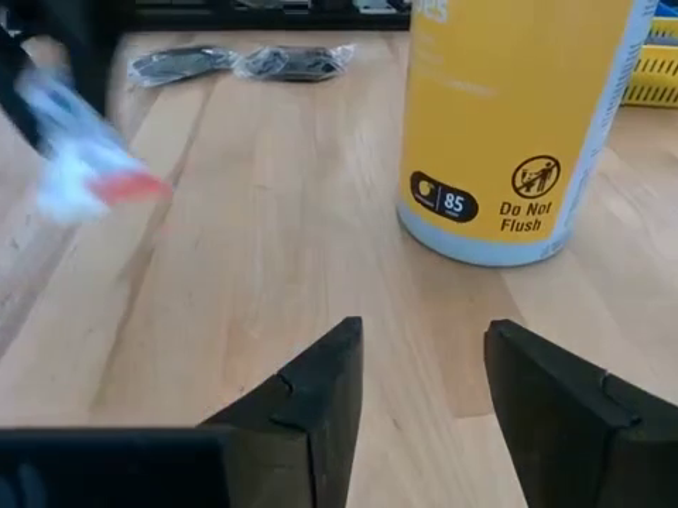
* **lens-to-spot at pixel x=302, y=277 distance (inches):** 9.7
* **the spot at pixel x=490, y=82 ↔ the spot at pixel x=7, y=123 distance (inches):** 15.4
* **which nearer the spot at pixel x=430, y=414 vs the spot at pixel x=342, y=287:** spot at pixel x=430, y=414
